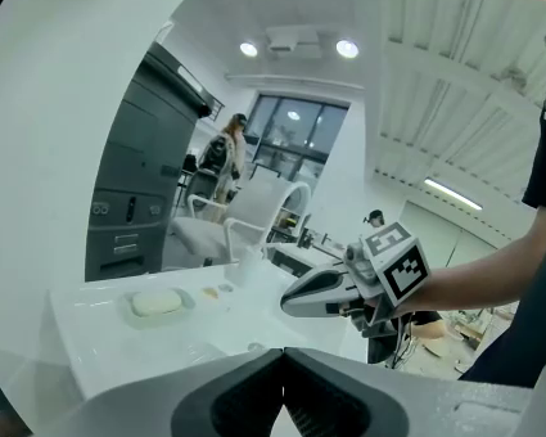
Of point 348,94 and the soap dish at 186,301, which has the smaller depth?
soap dish at 186,301
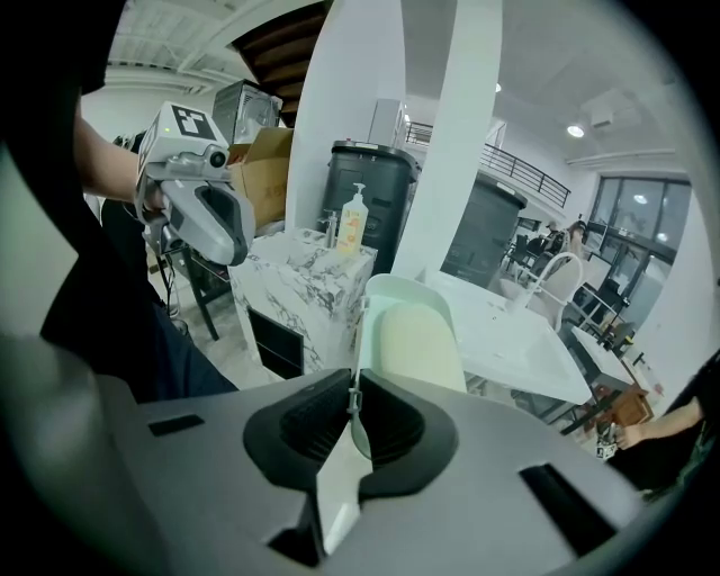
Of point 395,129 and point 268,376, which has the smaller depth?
point 268,376
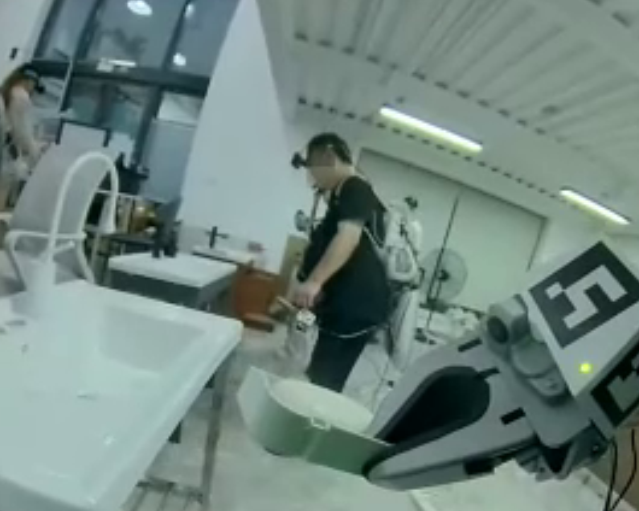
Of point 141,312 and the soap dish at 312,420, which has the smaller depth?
soap dish at 312,420
